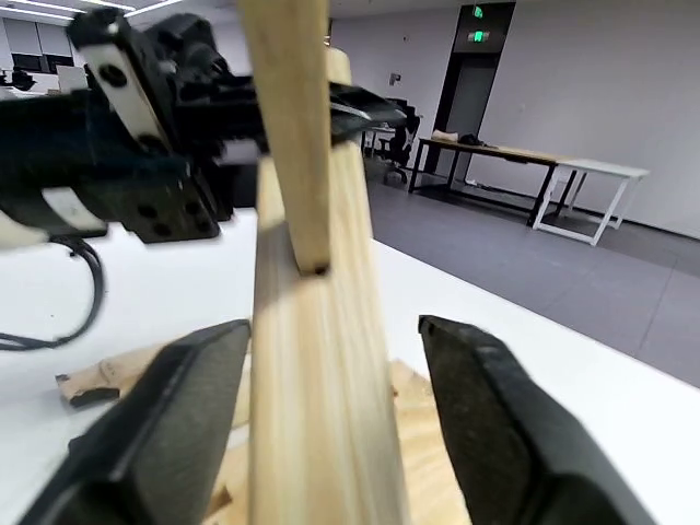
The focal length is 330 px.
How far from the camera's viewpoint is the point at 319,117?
64mm

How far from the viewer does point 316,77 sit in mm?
59

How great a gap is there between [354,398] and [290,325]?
28 mm

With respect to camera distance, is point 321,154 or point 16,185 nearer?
point 321,154

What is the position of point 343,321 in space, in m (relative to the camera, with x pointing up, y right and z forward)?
(-0.011, -0.001, 0.100)

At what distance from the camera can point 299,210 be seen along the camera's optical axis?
87 mm

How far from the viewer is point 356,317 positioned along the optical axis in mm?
101

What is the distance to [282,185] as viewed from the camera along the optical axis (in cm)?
7.9

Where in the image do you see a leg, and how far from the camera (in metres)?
[316, 416], 0.087 metres

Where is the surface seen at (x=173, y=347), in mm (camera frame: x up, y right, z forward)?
(-14, -40, 76)

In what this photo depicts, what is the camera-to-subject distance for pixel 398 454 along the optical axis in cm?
8.4

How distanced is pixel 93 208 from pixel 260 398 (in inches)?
4.40

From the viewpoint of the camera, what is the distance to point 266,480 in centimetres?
8.0

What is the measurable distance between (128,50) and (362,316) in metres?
0.11

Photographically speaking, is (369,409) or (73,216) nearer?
(369,409)

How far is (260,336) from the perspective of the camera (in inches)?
3.88

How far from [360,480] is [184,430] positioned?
1.68 inches

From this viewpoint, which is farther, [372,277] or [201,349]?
[372,277]

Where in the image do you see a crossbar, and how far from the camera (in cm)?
[291,120], 6.4 cm
